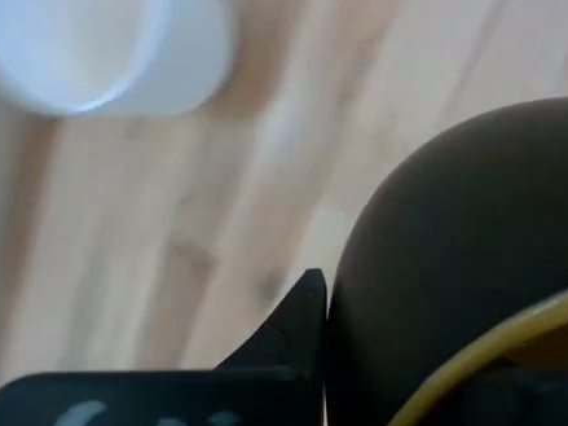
[INFO] the surface at (159,65) z distance from camera: 17.0 centimetres
[INFO] the mug at (527,263) distance to camera: 5.8 centimetres
[INFO] Distance (the surface at (412,258), the mug at (527,263)): 1.9 centimetres
